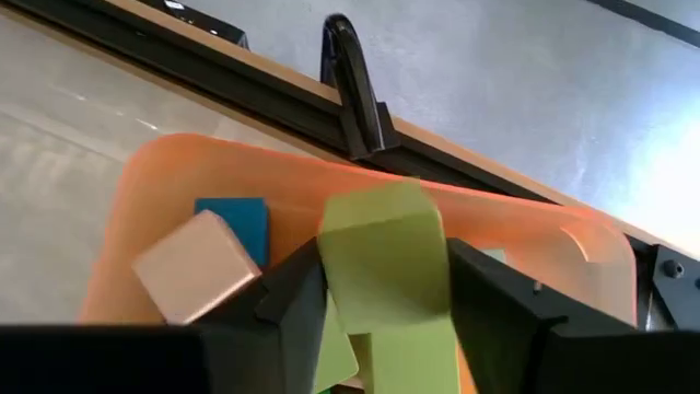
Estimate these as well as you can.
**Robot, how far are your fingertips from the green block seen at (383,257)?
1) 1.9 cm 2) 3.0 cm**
1

